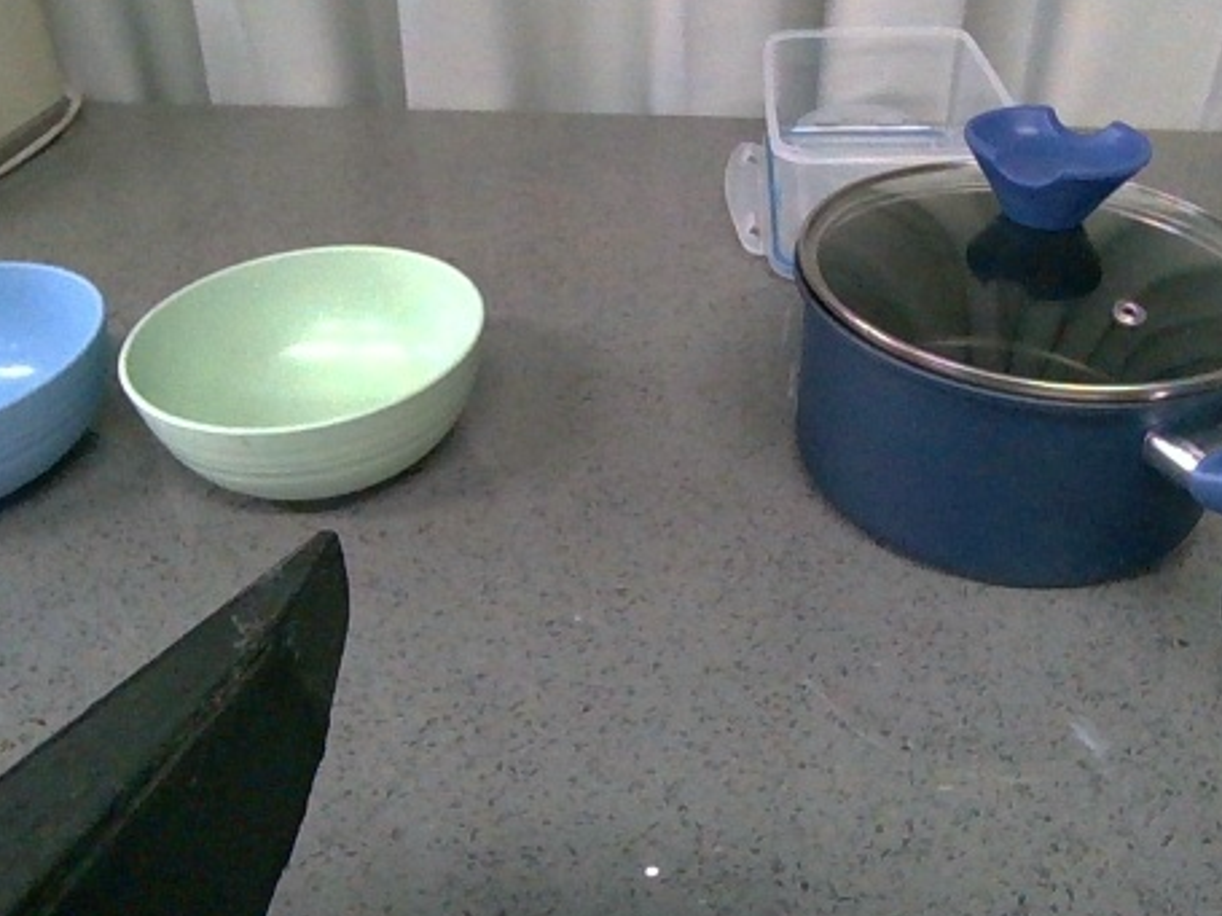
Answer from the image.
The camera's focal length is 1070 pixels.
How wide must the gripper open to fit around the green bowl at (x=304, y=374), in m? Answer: 0.125m
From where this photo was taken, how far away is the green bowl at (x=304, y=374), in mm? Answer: 461mm
